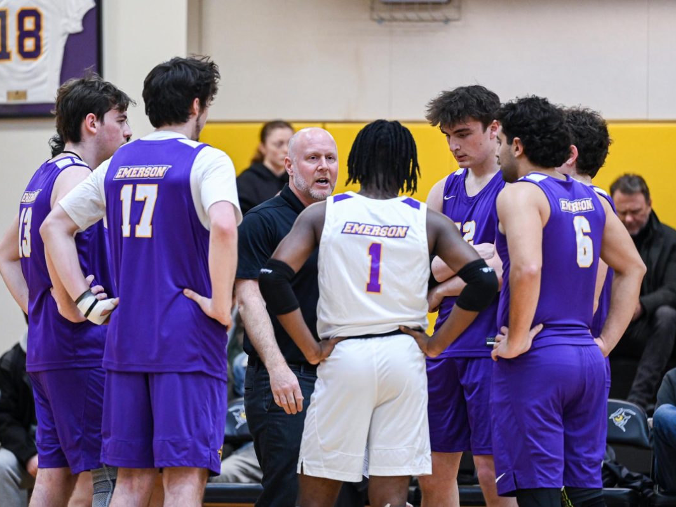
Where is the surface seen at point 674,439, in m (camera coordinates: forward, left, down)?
(10.67, -1.88, 1.04)

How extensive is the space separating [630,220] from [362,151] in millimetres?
7422

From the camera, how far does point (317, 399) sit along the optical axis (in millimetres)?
6879

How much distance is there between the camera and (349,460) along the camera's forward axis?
6.71 meters

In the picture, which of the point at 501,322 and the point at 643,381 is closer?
the point at 501,322

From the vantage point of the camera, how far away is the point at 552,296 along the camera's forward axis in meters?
7.35

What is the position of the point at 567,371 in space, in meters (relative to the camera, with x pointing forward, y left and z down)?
(7.17, -0.86, 0.45)

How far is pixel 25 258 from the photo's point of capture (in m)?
8.26

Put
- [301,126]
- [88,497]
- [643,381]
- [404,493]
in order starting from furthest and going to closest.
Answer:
1. [301,126]
2. [643,381]
3. [88,497]
4. [404,493]

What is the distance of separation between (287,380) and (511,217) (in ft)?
3.45

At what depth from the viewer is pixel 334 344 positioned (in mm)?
6898

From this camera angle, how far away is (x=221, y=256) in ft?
21.9

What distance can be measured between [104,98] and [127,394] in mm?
1950

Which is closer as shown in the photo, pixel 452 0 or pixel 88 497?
pixel 88 497

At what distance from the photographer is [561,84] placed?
1646cm

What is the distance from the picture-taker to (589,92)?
646 inches

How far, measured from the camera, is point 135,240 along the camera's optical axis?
22.6 feet

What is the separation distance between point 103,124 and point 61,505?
1680 millimetres

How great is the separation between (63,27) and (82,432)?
24.9 ft

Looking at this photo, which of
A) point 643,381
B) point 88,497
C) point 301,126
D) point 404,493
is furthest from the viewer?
point 301,126

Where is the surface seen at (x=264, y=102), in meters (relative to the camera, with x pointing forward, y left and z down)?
(16.94, 0.65, -1.34)

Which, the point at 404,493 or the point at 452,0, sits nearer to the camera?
the point at 404,493

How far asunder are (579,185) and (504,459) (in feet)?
3.86
